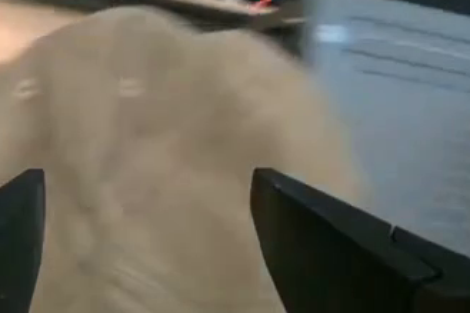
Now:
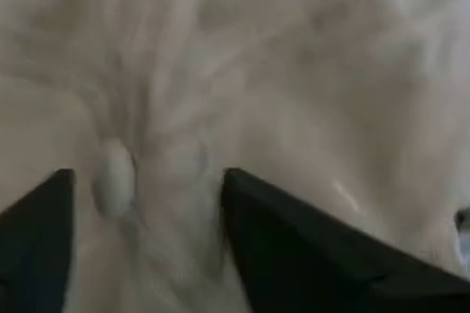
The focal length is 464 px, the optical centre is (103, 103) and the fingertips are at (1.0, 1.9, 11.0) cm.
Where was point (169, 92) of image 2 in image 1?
[117, 180]
